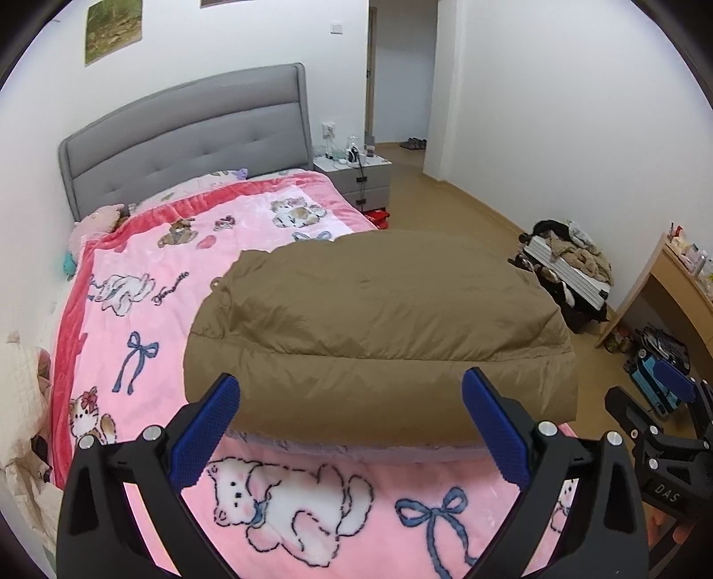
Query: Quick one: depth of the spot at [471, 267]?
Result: 39.2 centimeters.
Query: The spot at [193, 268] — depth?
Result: 72.4 centimeters.
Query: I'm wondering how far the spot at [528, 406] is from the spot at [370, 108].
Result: 333.5 centimeters.
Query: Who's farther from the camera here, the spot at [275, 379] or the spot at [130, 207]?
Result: The spot at [130, 207].
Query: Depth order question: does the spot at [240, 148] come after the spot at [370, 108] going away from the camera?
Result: No.
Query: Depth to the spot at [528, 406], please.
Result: 30.2 centimeters.
